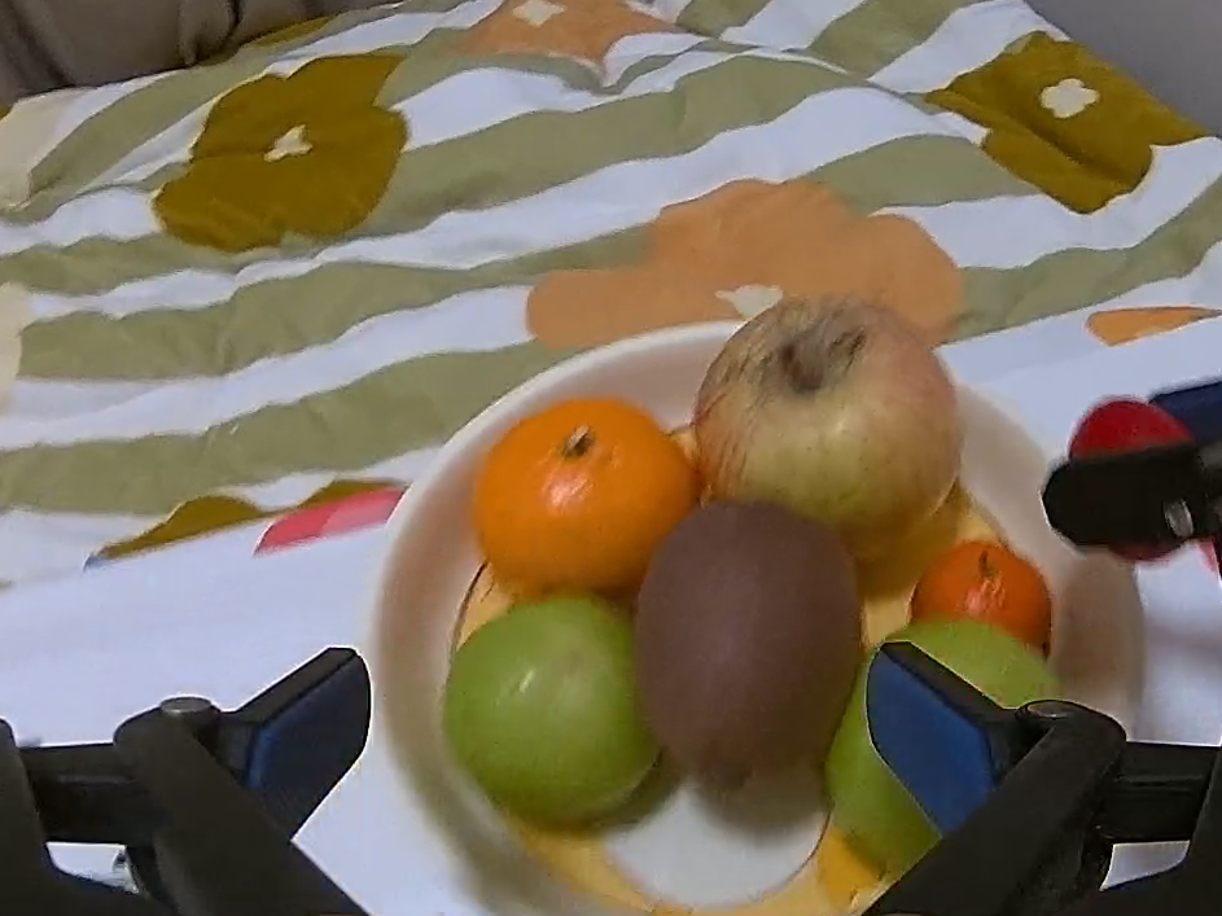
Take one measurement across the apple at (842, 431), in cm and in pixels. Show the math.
Actual span ≈ 7.1 cm
Edge pixels: (718, 355), (950, 498)
Span in pixels = √((950 − 718)² + (498 − 355)²) = 273 px
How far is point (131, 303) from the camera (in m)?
0.715
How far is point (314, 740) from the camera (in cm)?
12.1
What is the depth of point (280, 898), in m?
0.067
